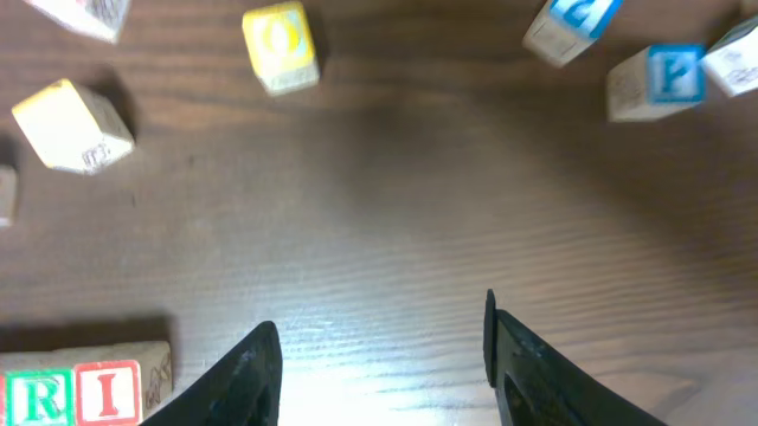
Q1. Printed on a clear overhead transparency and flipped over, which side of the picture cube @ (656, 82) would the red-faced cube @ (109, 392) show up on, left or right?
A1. right

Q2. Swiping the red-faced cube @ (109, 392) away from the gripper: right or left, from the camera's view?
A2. left

